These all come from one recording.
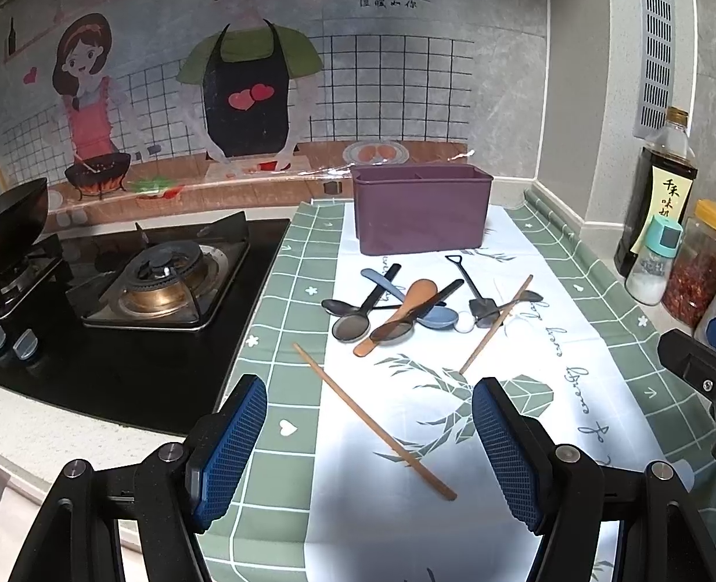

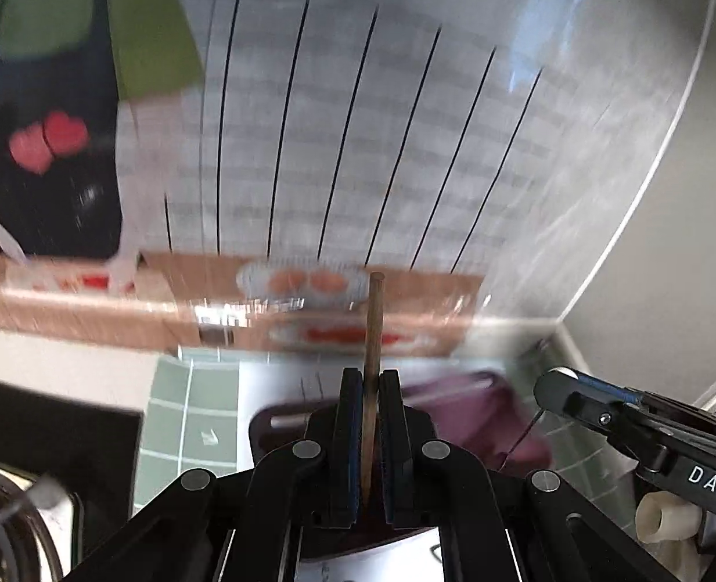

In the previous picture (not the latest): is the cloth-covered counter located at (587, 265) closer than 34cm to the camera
No

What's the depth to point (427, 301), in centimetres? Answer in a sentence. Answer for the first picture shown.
That's 39.1cm.

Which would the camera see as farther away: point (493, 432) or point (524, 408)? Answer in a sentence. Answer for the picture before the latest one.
Point (524, 408) is farther.

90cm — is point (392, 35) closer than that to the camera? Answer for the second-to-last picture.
Yes

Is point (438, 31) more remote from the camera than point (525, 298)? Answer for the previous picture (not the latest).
Yes

